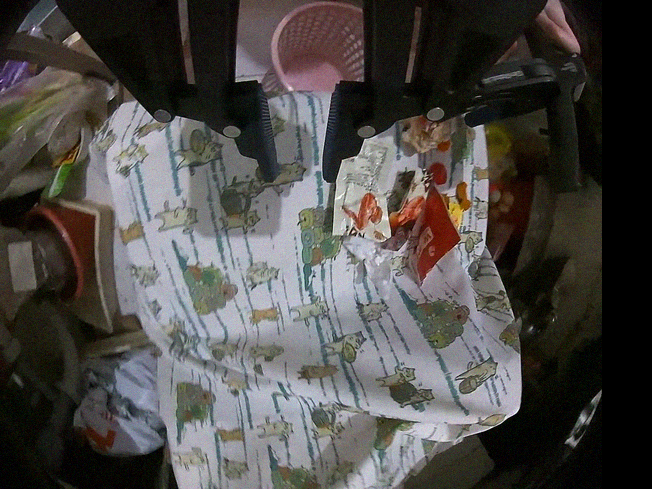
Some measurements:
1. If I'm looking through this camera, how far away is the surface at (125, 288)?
16.6 inches.
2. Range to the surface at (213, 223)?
9.6 inches.
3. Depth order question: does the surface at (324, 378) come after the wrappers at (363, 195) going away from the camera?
Nope.
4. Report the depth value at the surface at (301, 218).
10.4 inches.
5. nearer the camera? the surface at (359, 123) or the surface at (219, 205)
The surface at (359, 123).
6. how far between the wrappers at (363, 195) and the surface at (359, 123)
7.1 inches.
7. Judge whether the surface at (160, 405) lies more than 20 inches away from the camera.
Nope.
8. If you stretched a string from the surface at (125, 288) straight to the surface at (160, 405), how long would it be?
12.2 inches.
